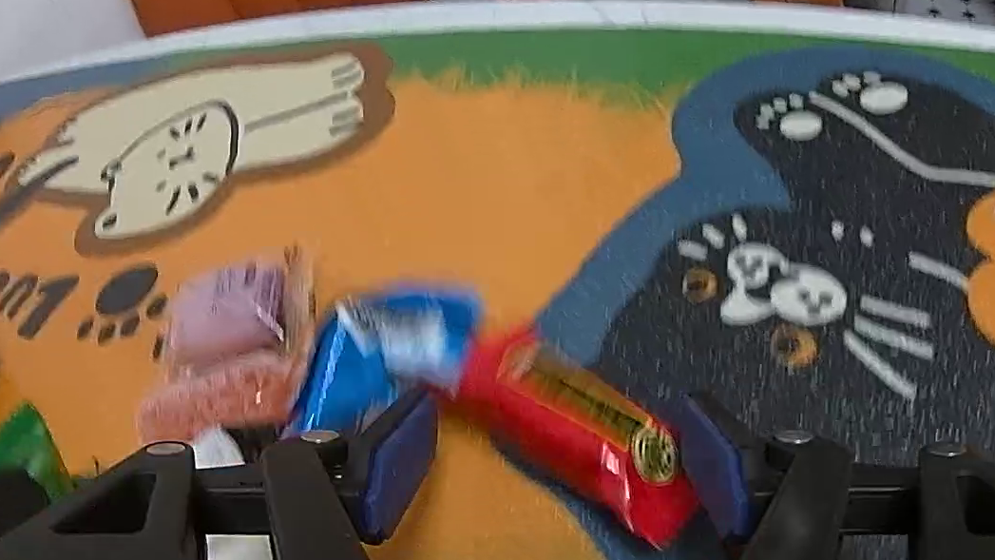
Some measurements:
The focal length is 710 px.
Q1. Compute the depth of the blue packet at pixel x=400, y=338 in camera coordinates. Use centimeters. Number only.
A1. 17.5

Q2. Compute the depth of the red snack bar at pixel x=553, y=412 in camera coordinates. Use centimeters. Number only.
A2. 15.2

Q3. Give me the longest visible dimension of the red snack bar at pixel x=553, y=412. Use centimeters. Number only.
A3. 6.3

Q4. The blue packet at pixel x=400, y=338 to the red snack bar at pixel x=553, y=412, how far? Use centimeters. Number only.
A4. 4.7

